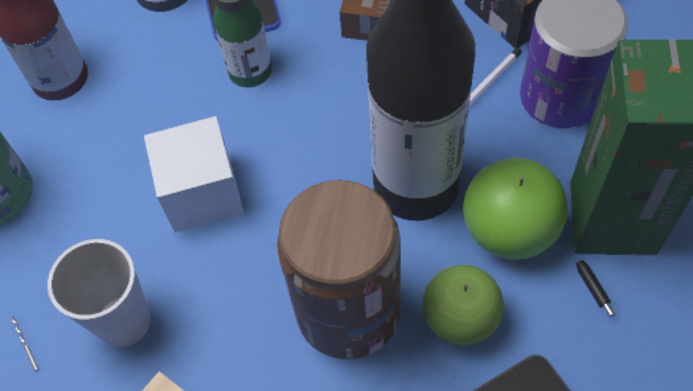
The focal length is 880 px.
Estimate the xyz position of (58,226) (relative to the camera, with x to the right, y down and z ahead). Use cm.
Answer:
(-25.6, 2.8, 77.5)

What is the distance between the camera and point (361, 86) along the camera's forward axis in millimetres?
832

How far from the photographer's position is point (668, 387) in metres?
0.675

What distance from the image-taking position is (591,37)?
70.7cm

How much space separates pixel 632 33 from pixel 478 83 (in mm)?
158

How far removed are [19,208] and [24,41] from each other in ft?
0.480

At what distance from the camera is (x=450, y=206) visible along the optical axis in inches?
30.04

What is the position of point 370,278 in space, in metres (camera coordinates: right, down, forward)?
(0.016, 0.055, 0.581)

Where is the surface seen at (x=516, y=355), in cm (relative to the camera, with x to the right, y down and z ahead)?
(13.5, 12.8, 69.4)

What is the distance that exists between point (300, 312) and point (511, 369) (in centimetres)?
17.3

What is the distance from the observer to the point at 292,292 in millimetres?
619

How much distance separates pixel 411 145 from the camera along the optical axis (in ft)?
2.151

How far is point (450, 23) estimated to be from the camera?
0.576 m

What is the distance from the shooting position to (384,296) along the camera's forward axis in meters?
0.615

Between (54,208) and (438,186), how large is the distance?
34.5 cm

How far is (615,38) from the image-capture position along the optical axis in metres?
0.705
